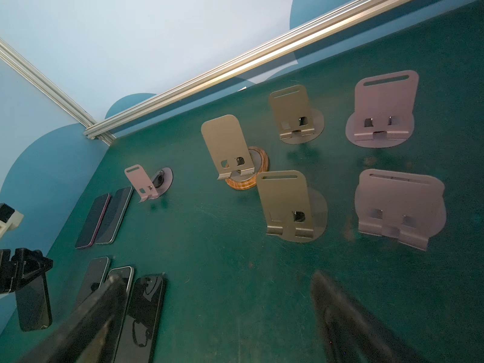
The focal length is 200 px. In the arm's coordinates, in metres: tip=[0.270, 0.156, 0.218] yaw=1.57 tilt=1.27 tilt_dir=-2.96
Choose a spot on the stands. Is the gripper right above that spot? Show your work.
Stands: pixel (289, 206)
Spot straight below the gripper: (304, 333)
Offset right in the image ≈ 0.028 m, after correcting for the viewing angle (in raw pixels, the point is left of the landing spot)
Offset up in the image ≈ 0.109 m
Image right, in the arm's axes = (cos(yaw), sin(yaw)) = (cos(1.57), sin(1.57)) = (0.001, 1.000)
Image up, in the arm's axes = (-sin(yaw), cos(yaw)) = (-1.000, 0.001)
Move = offset right * image right + offset up * image up = 0.028 * (0.001, 1.000) + 0.109 * (-1.000, 0.001) = (-0.109, 0.028) m
Target = tip + move = (0.270, 0.156) + (-0.109, 0.028) = (0.161, 0.184) m
Length of the move = sqrt((-0.109)^2 + 0.028^2) = 0.113 m
Lined up (within 0.02 m)? 0.113 >= 0.02, so no
